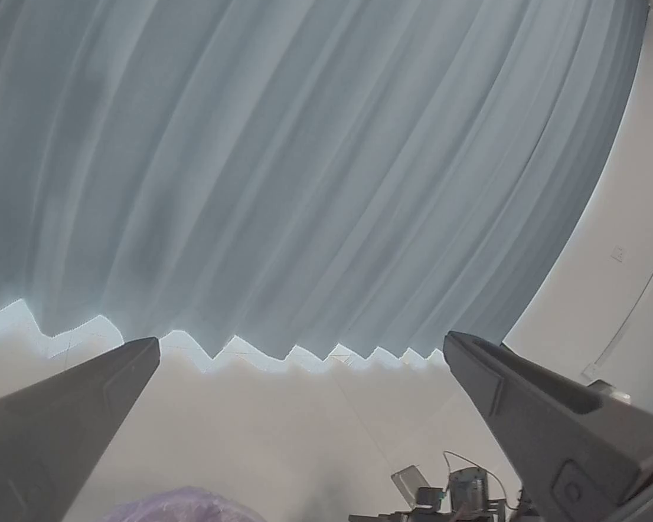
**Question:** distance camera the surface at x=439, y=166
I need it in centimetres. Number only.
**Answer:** 78.3

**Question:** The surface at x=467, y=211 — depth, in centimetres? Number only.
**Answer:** 94.7

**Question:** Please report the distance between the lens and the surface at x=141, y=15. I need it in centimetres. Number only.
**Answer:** 29.7

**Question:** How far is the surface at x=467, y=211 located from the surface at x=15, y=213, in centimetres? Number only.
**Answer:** 116.4

